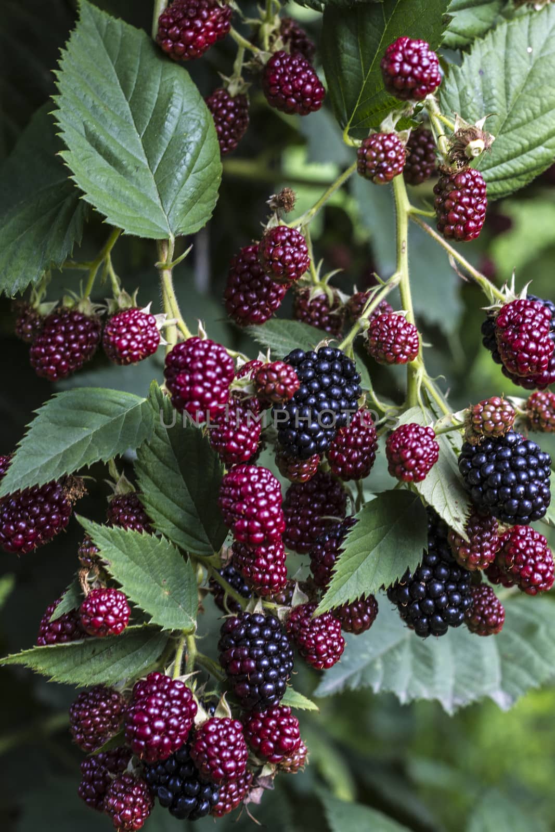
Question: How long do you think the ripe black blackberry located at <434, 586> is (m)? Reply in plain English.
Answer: It measures roughly 0.027 meters.

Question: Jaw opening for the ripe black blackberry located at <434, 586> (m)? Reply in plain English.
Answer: Around 0.018 meters across.

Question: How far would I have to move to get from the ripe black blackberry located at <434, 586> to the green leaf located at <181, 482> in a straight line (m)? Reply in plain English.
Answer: Somewhere around 0.062 meters.

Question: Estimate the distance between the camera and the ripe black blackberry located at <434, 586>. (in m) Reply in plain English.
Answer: I'd estimate 0.263 meters.

